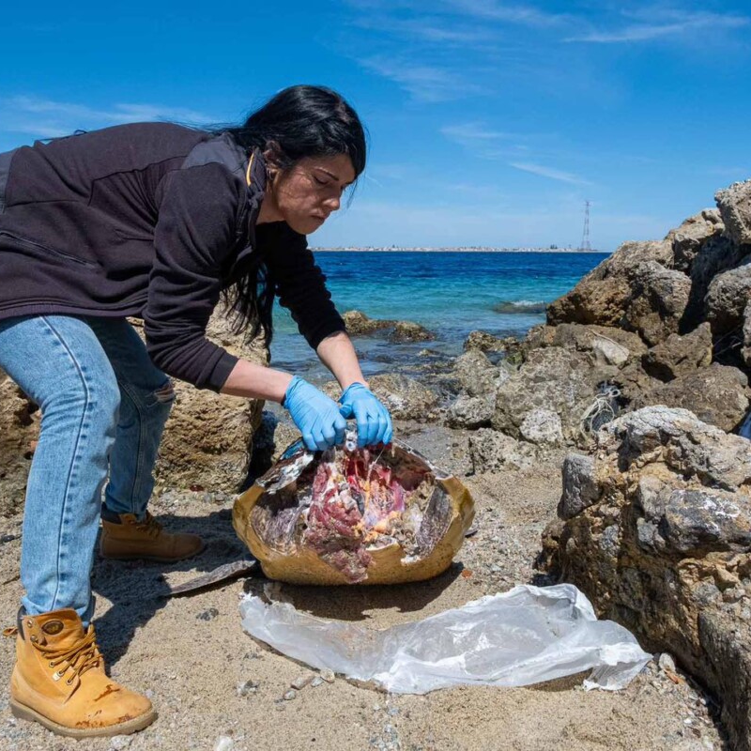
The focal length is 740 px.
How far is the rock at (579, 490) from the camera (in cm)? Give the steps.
Opposite edges: (576, 453), (569, 519)
Physical span ≈ 22.0 cm
Apparent span = sqrt((576 - 569)^2 + (519 - 453)^2) = 66 px
Depth = focal length * physical span / apparent span = 740 * 22.0 / 66 = 246.7 cm
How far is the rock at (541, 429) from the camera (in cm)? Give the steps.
Opposite edges: (518, 428), (562, 428)
Physical span ≈ 31.6 cm
Apparent span = 562 - 518 = 44 px
Depth = focal length * physical span / apparent span = 740 * 31.6 / 44 = 531.5 cm
